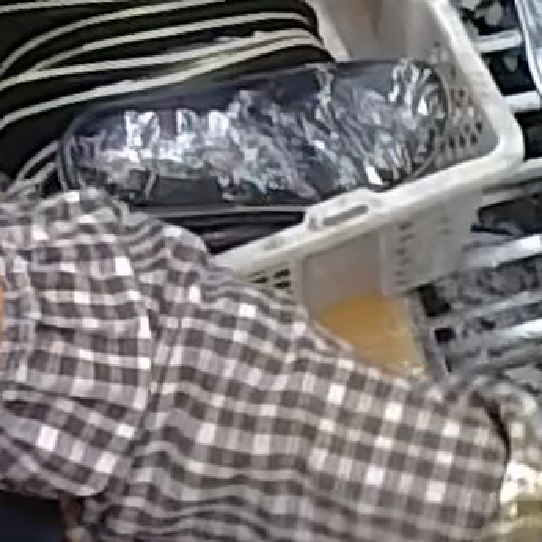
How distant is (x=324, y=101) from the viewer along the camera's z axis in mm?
729

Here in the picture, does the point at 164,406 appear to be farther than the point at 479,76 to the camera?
No

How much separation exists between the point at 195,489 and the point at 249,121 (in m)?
0.284

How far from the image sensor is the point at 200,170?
27.23 inches

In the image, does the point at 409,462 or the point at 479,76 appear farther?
the point at 479,76

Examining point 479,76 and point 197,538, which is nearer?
point 197,538

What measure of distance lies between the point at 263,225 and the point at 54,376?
0.903 feet

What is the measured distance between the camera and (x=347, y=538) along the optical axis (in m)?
0.480

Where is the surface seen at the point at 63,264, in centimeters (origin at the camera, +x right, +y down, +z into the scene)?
(-7.2, -0.3, 44.1)

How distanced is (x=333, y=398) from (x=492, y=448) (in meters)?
0.064

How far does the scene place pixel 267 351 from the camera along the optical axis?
1.590 ft

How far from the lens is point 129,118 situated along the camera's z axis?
2.235 ft

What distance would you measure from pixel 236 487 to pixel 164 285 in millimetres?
84

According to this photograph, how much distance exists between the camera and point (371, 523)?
0.471 meters

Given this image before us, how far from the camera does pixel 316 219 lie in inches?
26.79

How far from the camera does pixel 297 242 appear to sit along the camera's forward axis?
679 millimetres

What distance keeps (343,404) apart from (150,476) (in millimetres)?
81

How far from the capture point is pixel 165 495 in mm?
489

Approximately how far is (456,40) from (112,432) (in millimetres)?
387

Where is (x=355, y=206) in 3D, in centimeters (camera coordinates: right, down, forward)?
(4.7, -3.6, 68.0)

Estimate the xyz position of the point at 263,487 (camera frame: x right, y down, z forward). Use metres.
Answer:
(-0.003, 0.084, 0.482)
